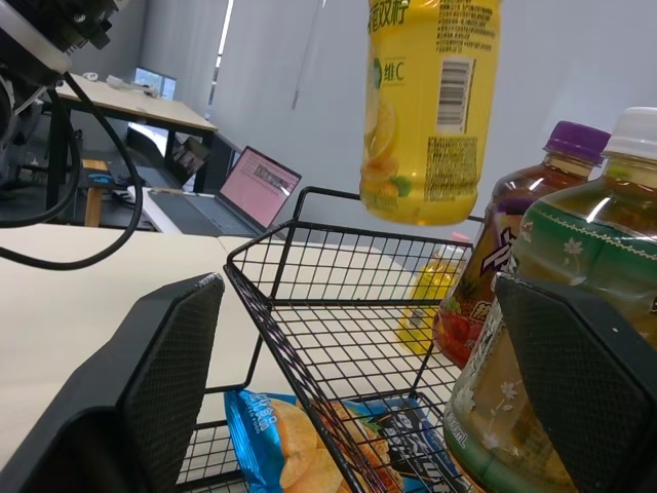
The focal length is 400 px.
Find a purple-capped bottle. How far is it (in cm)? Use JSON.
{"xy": [576, 146], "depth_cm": 20.5}
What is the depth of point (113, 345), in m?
0.06
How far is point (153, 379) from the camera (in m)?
0.06
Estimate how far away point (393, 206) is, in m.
0.18
